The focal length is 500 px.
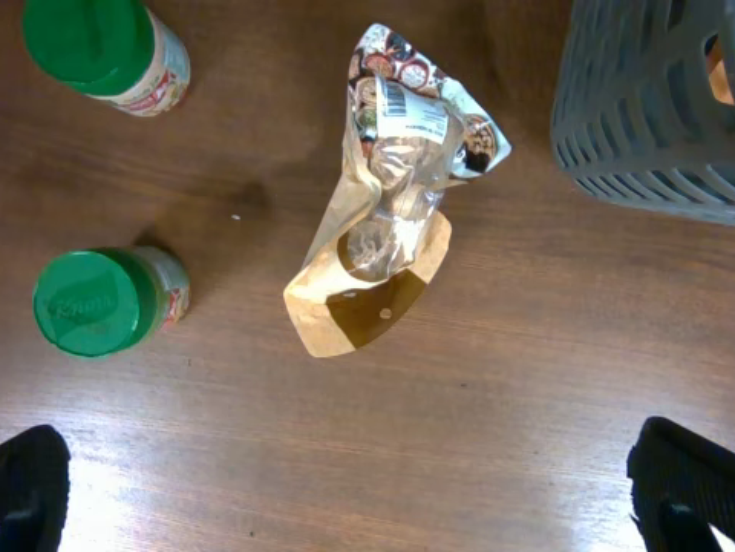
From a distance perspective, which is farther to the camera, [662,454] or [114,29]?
[114,29]

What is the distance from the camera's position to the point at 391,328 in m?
0.374

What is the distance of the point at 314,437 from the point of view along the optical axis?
384mm

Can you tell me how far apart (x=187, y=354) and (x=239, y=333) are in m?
0.044

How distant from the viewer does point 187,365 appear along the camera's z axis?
0.384m

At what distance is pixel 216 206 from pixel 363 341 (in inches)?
5.96

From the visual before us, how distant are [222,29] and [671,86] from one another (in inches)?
12.20

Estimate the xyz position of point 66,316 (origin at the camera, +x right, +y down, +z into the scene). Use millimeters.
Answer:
(-179, 24, 297)

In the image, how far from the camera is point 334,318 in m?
0.326

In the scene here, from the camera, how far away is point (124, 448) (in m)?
0.392

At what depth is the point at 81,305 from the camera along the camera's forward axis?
0.297 m

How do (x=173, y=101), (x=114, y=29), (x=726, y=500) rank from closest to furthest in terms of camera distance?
(x=726, y=500), (x=114, y=29), (x=173, y=101)

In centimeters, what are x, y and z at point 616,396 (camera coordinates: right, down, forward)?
(18.8, 9.1, 37.0)

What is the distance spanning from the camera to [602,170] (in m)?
0.244

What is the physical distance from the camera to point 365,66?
0.933ft

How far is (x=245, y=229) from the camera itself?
372 millimetres

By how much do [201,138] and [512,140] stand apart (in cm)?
22.7

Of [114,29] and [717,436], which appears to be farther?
[717,436]

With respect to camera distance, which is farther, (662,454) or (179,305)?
(179,305)

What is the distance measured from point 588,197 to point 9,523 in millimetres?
366

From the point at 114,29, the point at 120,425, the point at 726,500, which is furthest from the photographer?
the point at 120,425

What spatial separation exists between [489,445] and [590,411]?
0.080m

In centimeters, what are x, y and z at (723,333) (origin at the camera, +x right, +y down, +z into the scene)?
(26.5, 4.3, 36.2)
